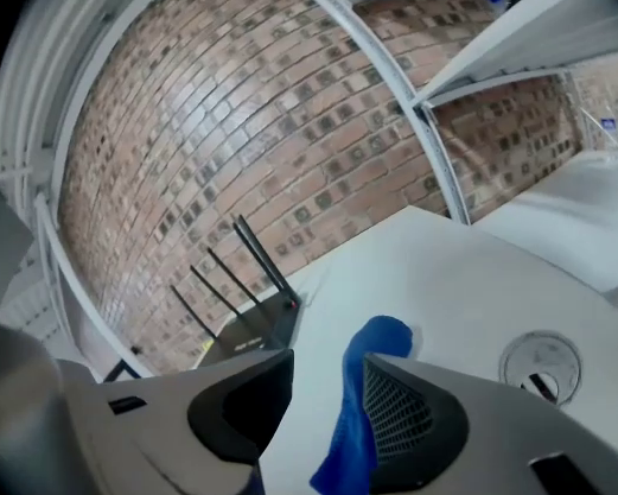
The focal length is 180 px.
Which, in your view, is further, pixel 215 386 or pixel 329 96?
pixel 329 96

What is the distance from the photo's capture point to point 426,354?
13.3 centimetres

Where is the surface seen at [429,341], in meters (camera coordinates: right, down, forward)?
(0.120, 0.094, 0.142)

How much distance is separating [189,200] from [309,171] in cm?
46.1

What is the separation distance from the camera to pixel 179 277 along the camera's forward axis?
0.748m

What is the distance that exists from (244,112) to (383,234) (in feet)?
1.850

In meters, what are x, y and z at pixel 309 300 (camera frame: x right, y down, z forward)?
(-0.001, 0.117, 0.384)

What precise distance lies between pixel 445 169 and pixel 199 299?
106.9cm

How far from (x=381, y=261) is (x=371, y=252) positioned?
0.066 meters

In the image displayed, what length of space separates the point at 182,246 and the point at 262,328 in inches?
24.36

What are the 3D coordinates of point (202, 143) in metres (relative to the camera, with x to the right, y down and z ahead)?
(-0.373, -0.362, 0.545)

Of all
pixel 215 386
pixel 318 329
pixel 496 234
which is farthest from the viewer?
pixel 496 234

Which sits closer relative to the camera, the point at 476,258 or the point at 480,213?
the point at 476,258

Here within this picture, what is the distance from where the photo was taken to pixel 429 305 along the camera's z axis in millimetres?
177

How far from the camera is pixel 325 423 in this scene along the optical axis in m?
0.132

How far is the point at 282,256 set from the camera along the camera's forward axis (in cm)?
63.1

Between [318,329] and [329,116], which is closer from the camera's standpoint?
[318,329]

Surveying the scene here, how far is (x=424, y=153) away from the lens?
1.474 feet

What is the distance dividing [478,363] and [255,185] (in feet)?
2.093

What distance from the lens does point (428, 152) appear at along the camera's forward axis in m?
0.407

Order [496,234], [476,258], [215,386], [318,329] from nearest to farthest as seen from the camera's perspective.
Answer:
[215,386] < [476,258] < [318,329] < [496,234]

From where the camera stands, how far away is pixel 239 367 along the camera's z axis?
0.068 metres

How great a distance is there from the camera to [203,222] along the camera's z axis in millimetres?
639
